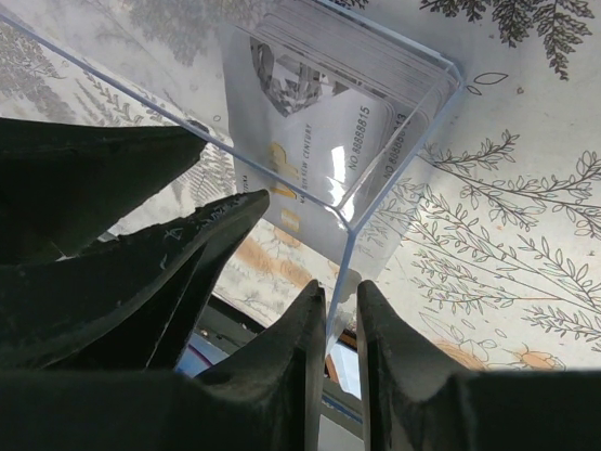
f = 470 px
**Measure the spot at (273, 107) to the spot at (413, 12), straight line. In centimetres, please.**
approximately 4.7 cm

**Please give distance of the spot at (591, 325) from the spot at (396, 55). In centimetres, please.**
approximately 12.1 cm

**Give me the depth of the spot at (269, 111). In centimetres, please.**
approximately 14.3 cm

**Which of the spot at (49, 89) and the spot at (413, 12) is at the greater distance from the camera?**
the spot at (49, 89)

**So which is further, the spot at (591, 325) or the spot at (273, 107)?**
the spot at (591, 325)

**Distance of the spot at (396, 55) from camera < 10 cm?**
nope

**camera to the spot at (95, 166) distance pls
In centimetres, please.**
approximately 14.1 cm

